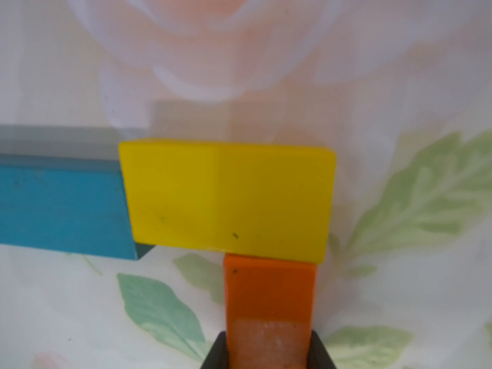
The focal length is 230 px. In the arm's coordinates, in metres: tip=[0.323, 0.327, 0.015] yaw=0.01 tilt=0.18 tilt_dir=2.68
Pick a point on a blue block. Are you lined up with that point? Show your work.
Blue block: at (35, 202)
Spot straight below the gripper: (269, 334)
Gap right in the image ≈ -0.075 m
Gap up in the image ≈ 0.054 m
Image right, in the arm's axes = (cos(yaw), sin(yaw)) = (cos(0.01), sin(0.01)) = (1.000, 0.010)
Image up, in the arm's axes = (-sin(yaw), cos(yaw)) = (-0.010, 1.000)
Move = gap right · image right + gap up · image up = -0.075 · (1.000, 0.010) + 0.054 · (-0.010, 1.000) = (-0.076, 0.053) m
Target = tip + move = (0.323, 0.327) + (-0.076, 0.053) = (0.247, 0.380) m
Length of the move = √((-0.076)² + 0.053²) = 0.093 m
Lined up (within 0.02 m)? 0.093 ≥ 0.02, so no
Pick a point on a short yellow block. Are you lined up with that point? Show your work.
Short yellow block: at (228, 195)
Spot straight below the gripper: (269, 334)
Gap right in the image ≈ -0.009 m
Gap up in the image ≈ 0.060 m
Image right, in the arm's axes = (cos(yaw), sin(yaw)) = (cos(0.01), sin(0.01)) = (1.000, 0.010)
Image up, in the arm's axes = (-sin(yaw), cos(yaw)) = (-0.010, 1.000)
Move = gap right · image right + gap up · image up = -0.009 · (1.000, 0.010) + 0.060 · (-0.010, 1.000) = (-0.010, 0.060) m
Target = tip + move = (0.323, 0.327) + (-0.010, 0.060) = (0.313, 0.387) m
Length of the move = √((-0.010)² + 0.060²) = 0.061 m
Lined up (within 0.02 m)? 0.061 ≥ 0.02, so no
